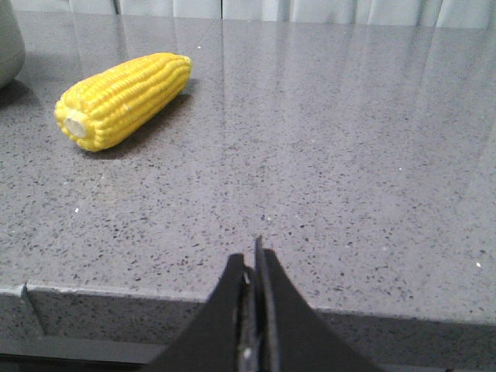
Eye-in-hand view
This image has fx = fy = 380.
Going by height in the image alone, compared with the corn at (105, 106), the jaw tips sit lower.
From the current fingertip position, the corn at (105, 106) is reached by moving 10.1cm to the left, 2.3cm up and 16.8cm forward.
